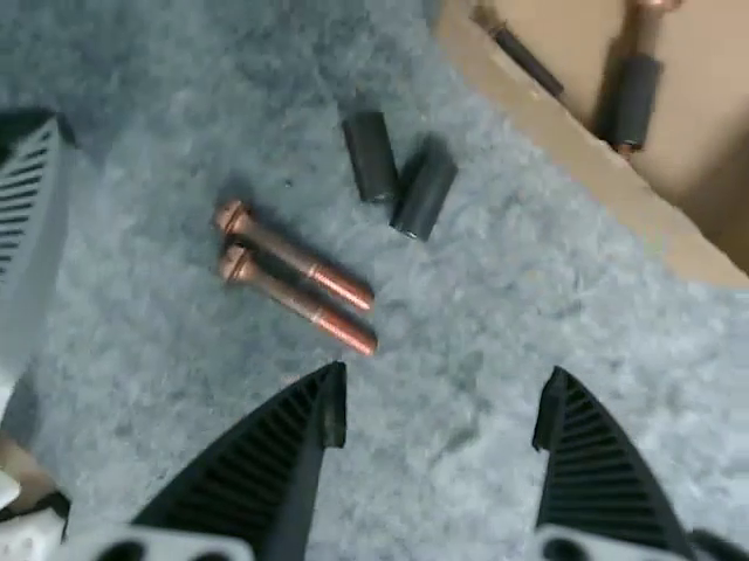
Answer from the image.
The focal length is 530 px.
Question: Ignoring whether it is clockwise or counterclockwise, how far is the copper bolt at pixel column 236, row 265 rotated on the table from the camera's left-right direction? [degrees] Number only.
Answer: 35

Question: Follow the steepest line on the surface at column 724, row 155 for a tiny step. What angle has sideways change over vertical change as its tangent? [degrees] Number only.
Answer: 89

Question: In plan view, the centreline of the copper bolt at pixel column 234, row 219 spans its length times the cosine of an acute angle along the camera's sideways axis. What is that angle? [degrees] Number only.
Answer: 34

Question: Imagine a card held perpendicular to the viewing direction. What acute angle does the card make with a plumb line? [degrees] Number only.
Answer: 85

